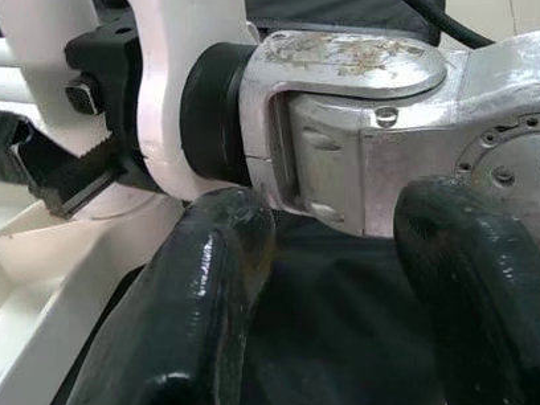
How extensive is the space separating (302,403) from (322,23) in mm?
331

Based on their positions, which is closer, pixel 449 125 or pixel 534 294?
pixel 534 294

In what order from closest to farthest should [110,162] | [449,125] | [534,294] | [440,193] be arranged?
[534,294]
[440,193]
[449,125]
[110,162]

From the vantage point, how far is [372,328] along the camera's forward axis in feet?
0.799

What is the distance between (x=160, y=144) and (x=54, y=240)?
0.328 feet

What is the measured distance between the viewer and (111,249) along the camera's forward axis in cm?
24.1

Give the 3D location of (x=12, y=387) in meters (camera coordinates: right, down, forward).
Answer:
(-0.092, 0.066, 0.198)

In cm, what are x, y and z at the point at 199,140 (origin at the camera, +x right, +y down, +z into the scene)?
(-2.2, -1.9, 16.5)

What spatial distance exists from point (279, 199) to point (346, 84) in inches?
1.74

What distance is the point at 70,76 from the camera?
0.181 metres

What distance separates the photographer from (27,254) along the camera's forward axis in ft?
0.798

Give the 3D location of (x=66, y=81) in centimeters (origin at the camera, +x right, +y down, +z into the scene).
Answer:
(-6.9, -4.1, 18.0)

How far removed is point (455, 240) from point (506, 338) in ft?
0.056

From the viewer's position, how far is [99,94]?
174mm

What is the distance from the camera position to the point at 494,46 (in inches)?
5.85

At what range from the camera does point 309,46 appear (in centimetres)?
15.4

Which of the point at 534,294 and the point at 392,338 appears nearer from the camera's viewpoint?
the point at 534,294

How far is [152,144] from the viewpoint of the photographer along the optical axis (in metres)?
0.166

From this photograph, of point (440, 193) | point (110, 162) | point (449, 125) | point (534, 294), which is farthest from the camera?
point (110, 162)

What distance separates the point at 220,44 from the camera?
6.68 inches

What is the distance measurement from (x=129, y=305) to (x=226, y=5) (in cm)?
12.9

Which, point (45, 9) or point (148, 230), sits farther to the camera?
point (148, 230)

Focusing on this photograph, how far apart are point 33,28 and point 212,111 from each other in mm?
67
